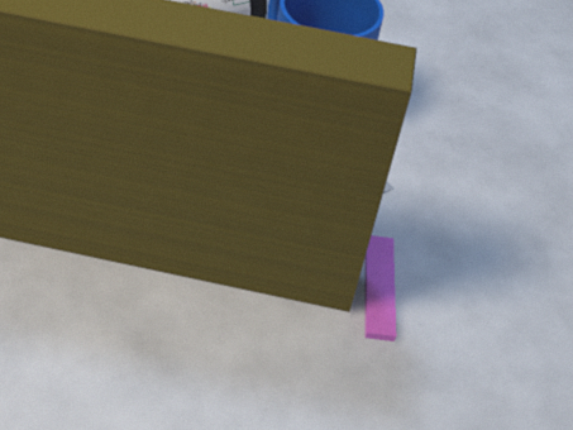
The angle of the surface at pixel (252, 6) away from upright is 17°.
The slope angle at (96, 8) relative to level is 0°.
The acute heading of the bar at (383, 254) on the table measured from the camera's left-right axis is 87°.
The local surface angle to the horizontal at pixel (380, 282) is 0°.
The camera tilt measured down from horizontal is 48°.
